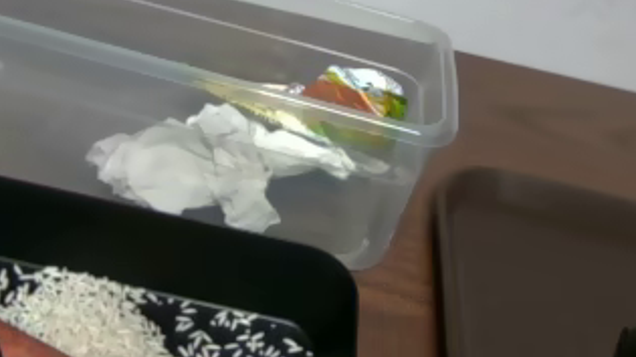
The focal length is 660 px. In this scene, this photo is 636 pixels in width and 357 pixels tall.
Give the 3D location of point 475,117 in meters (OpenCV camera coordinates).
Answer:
(0.126, -0.049, 0.526)

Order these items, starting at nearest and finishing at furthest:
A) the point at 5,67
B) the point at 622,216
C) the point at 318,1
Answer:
1. the point at 5,67
2. the point at 318,1
3. the point at 622,216

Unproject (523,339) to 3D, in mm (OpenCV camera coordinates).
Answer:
(105, 82, 342)

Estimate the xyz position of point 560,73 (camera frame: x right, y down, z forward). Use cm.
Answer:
(23.5, -10.3, 63.4)

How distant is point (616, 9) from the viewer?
0.594 m

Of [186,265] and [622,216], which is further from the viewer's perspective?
[622,216]

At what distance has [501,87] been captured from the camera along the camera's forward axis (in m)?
0.581

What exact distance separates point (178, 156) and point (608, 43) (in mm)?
459

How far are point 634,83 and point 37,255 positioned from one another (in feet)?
1.851

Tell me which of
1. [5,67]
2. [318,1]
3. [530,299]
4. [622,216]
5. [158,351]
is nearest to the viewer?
[158,351]

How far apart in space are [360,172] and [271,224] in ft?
0.193

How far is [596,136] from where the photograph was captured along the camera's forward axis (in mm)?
544

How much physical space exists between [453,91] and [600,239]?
171mm

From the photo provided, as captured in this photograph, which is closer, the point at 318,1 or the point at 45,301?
the point at 45,301

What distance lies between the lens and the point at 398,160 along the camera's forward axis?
0.309 meters

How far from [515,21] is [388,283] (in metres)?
0.357

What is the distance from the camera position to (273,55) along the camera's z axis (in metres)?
0.412

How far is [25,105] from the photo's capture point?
1.042ft

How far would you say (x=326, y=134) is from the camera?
0.302 metres

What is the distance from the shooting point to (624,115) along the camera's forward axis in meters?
0.588

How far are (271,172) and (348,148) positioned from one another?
0.146 ft

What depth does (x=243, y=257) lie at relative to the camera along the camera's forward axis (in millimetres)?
301
